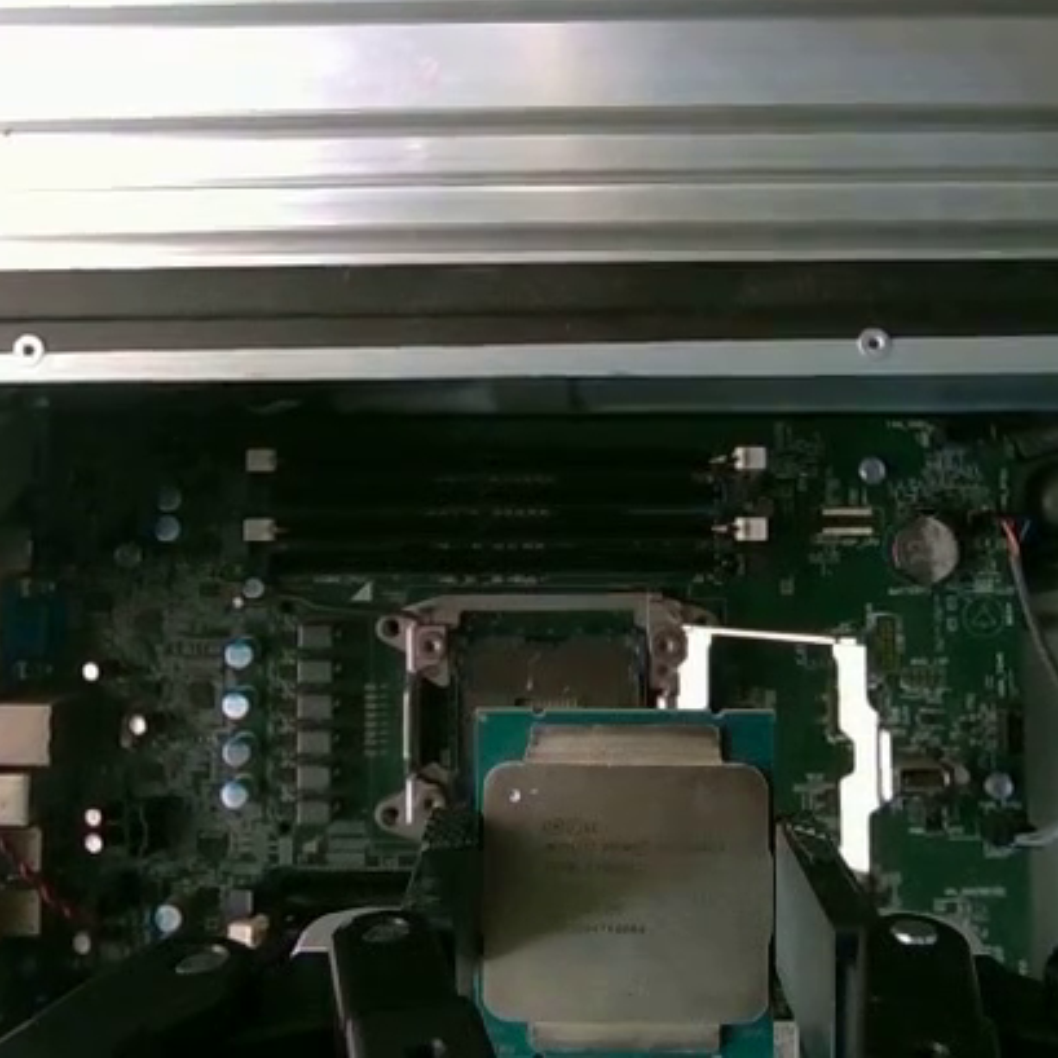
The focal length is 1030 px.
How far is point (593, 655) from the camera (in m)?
0.306
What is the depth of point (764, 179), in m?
0.341
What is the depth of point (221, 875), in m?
0.304
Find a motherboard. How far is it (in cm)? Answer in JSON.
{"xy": [270, 606], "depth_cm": 31.1}
